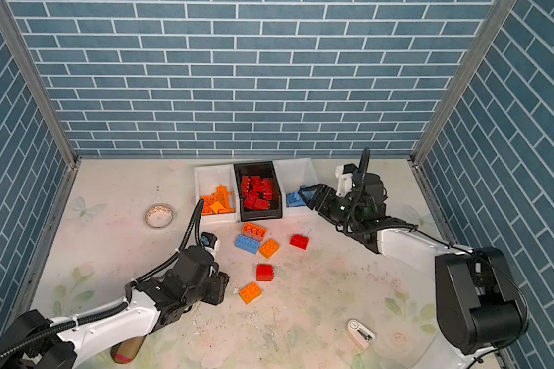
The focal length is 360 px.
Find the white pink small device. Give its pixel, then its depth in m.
(359, 333), 0.849 m
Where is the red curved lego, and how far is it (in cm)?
(295, 240), 101.4 cm
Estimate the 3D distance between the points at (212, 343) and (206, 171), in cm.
51.8
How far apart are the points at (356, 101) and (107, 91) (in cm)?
74.2
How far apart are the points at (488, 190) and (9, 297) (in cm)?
125.8
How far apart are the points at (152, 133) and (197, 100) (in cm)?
20.4
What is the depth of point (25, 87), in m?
1.014
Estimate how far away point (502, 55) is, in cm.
90.0
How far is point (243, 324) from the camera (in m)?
0.882
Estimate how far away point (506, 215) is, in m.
0.882
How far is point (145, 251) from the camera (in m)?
1.010
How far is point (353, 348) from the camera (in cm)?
84.5
